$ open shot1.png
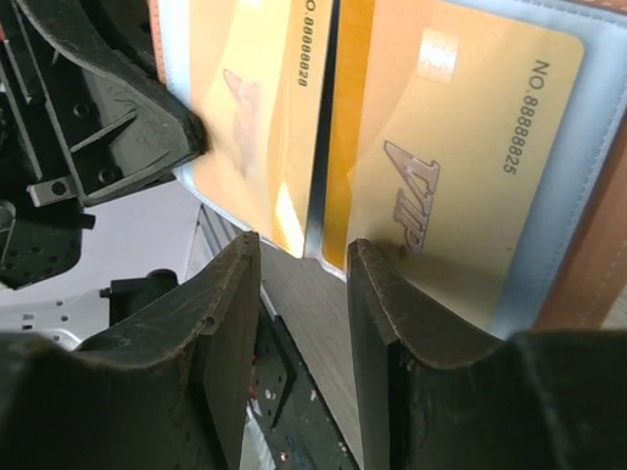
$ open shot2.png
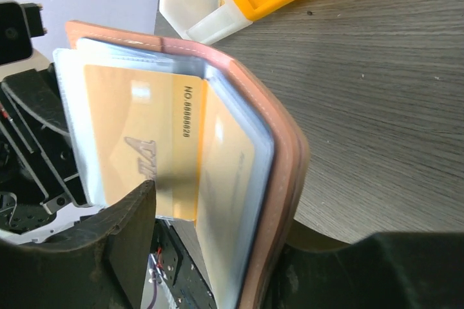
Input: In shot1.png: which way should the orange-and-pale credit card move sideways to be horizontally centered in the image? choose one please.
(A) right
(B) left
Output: (B)
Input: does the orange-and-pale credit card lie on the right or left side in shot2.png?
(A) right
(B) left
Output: (B)
